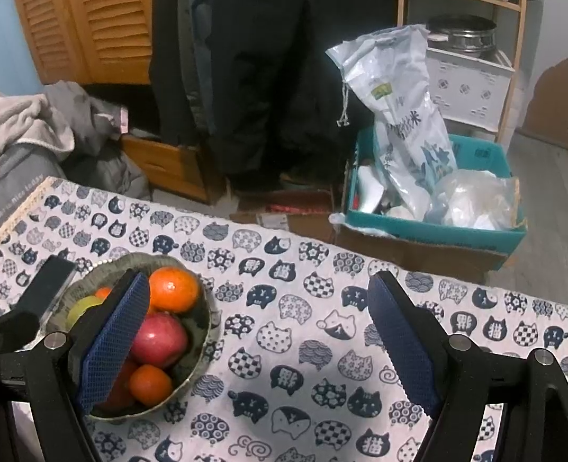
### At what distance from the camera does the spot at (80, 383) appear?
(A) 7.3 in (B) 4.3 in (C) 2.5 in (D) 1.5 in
C

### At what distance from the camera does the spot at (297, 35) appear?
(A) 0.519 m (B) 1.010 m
A

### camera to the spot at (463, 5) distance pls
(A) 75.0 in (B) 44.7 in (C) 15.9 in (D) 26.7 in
D

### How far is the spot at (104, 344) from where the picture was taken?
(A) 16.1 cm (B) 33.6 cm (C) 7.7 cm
C

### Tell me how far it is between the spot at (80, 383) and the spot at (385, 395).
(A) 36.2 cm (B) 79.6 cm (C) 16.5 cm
A

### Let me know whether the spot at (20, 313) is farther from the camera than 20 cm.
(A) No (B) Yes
A

